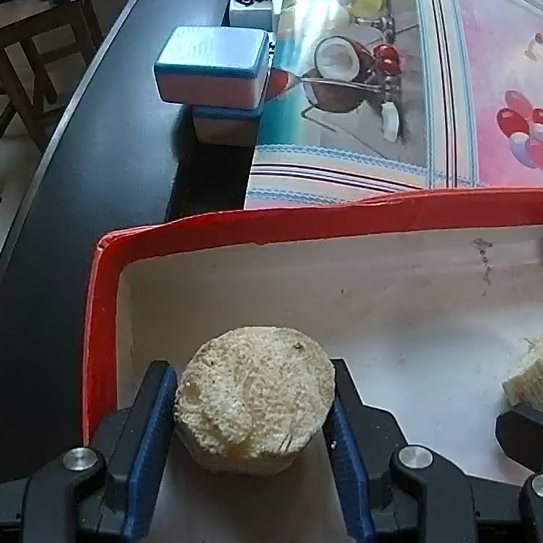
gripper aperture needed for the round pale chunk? approx. 0.036m
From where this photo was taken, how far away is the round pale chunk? approx. 0.099m
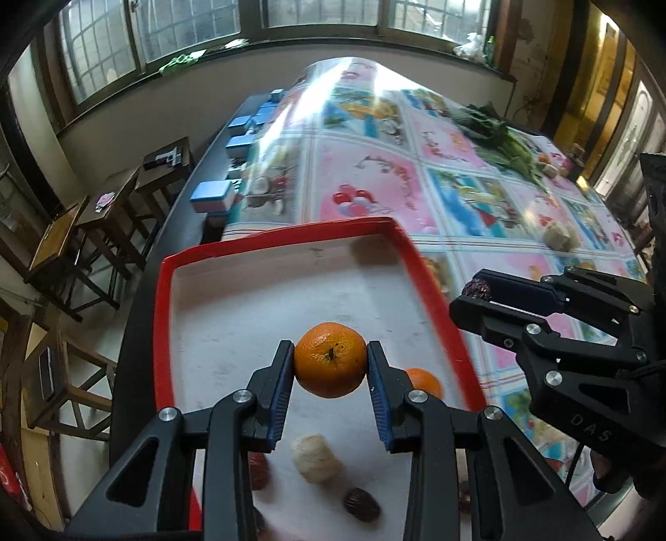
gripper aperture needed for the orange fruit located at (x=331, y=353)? approx. 0.032m
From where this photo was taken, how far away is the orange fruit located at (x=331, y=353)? approx. 0.105m
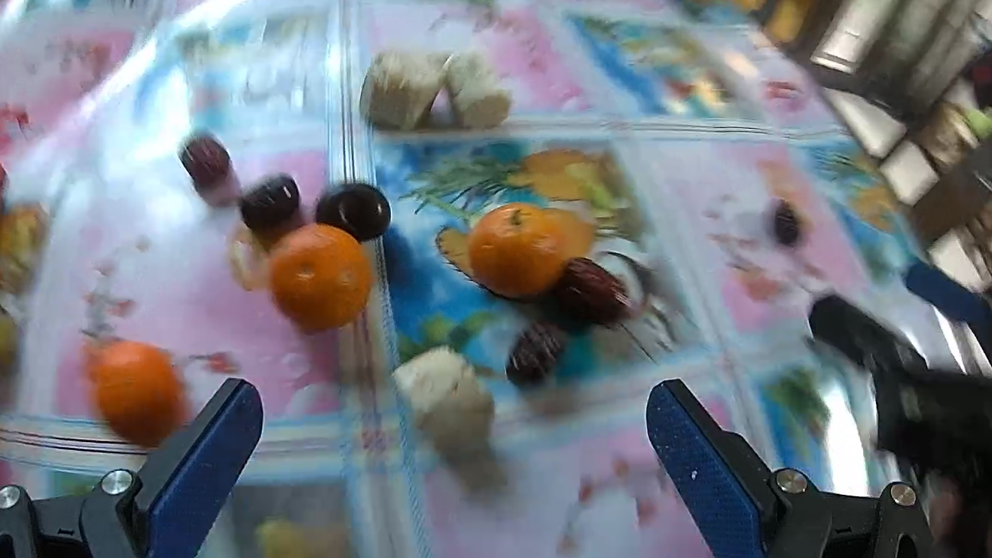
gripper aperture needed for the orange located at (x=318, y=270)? approx. 0.035m
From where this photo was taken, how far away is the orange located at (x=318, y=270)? approx. 0.145m
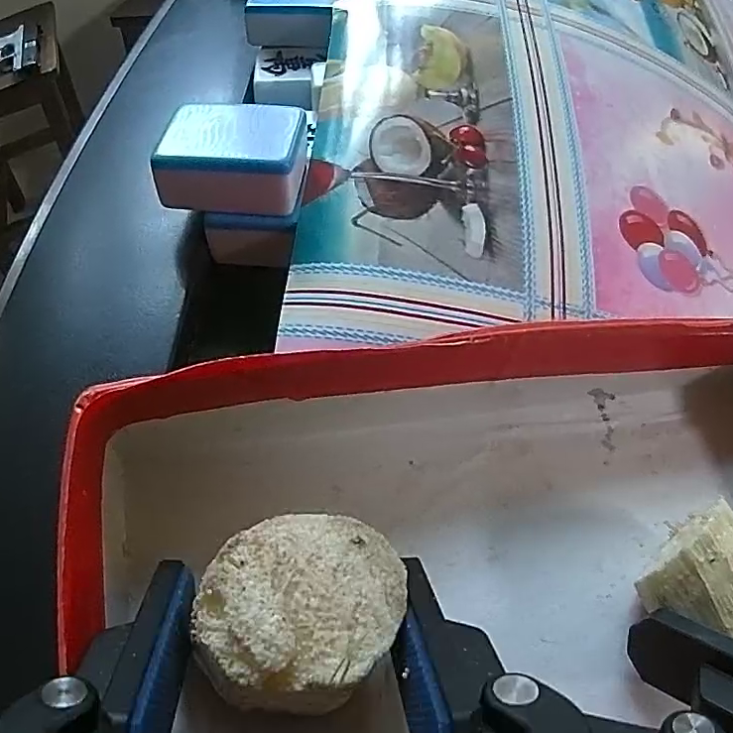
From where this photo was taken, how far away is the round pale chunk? approx. 0.099m
